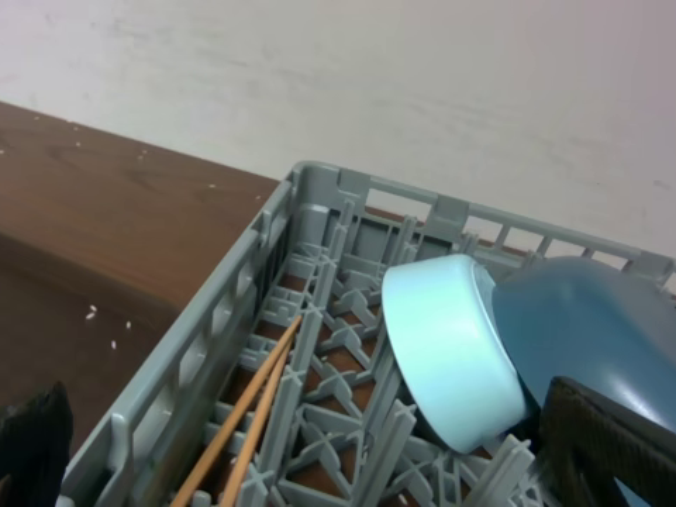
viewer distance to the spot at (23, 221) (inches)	16.2
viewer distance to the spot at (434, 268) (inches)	10.8
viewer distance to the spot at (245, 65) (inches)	22.4
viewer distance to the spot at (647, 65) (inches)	19.8
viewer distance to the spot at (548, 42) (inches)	20.0
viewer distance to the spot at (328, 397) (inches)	12.1
